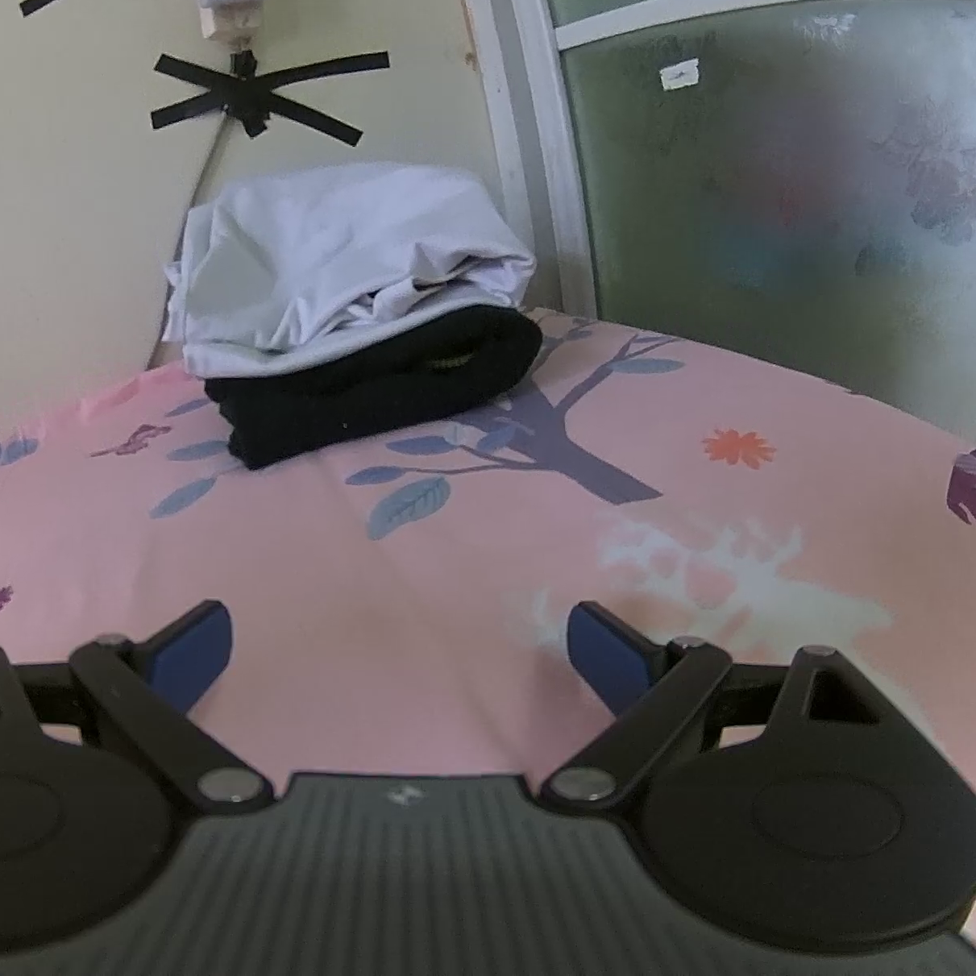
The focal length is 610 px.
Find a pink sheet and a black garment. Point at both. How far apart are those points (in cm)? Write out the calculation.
Pink sheet: at (401, 581), depth ≈ 20.3 cm
Black garment: at (455, 363), depth ≈ 31.4 cm
Gap in the image plane ≈ 9.7 cm
Depth gap = 31.4 − 20.3 = 11.1 cm
Distance = √(gap in the image plane² + depth gap²) = √(9.7² + 11.1²) = 14.7 cm
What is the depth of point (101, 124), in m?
0.416
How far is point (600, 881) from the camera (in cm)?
4.3
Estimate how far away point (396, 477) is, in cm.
26.8
